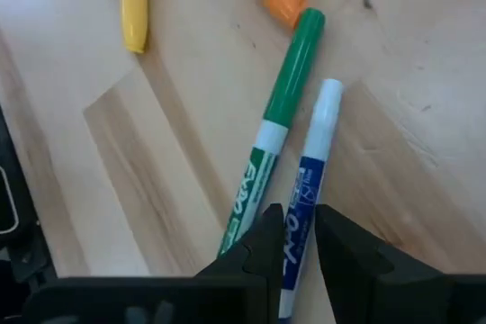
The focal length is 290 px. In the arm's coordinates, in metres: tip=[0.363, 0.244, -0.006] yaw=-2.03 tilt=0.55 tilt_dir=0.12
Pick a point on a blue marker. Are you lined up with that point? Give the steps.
Blue marker: pixel (299, 220)
Going straight down, the gripper lands at: (299, 212)
Error right in the picture ≈ 0.001 m
Error up in the picture ≈ -0.003 m
Picture right, in the arm's axes = (cos(yaw), sin(yaw)) = (cos(-2.03), sin(-2.03)) = (-0.443, -0.896)
Picture up, in the arm's axes = (-sin(yaw), cos(yaw)) = (0.896, -0.443)
Move = error right × picture right + error up × picture up = 0.001 × (-0.443, -0.896) + (-0.003) × (0.896, -0.443) = (-0.003, 0.000) m
New position = tip + move = (0.363, 0.244) + (-0.003, 0.000) = (0.360, 0.244) m
Distance to move = √((-0.003)² + 0.000²) = 0.003 m
Lined up (within 0.02 m)? 0.003 < 0.02, so yes
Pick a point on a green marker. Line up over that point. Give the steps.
Green marker: pixel (297, 66)
Going straight down, the gripper lands at: (299, 212)
Error right in the picture ≈ 0.001 m
Error up in the picture ≈ 0.055 m
Picture right, in the arm's axes = (cos(yaw), sin(yaw)) = (cos(-2.03), sin(-2.03)) = (-0.443, -0.896)
Picture up, in the arm's axes = (-sin(yaw), cos(yaw)) = (0.896, -0.443)
Move = error right × picture right + error up × picture up = 0.001 × (-0.443, -0.896) + 0.055 × (0.896, -0.443) = (0.049, -0.025) m
New position = tip + move = (0.363, 0.244) + (0.049, -0.025) = (0.412, 0.219) m
Distance to move = √(0.049² + (-0.025)²) = 0.055 m
Already lined up (within 0.02 m)? 0.055 ≥ 0.02, so no
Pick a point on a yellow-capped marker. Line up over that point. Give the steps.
Yellow-capped marker: pixel (137, 14)
Going straight down, the gripper lands at: (299, 212)
Error right in the picture ≈ -0.078 m
Error up in the picture ≈ 0.093 m
Picture right, in the arm's axes = (cos(yaw), sin(yaw)) = (cos(-2.03), sin(-2.03)) = (-0.443, -0.896)
Picture up, in the arm's axes = (-sin(yaw), cos(yaw)) = (0.896, -0.443)
Move = error right × picture right + error up × picture up = -0.078 × (-0.443, -0.896) + 0.093 × (0.896, -0.443) = (0.118, 0.029) m
New position = tip + move = (0.363, 0.244) + (0.118, 0.029) = (0.481, 0.273) m
Distance to move = √(0.118² + 0.029²) = 0.122 m
Already lined up (within 0.02 m)? 0.122 ≥ 0.02, so no
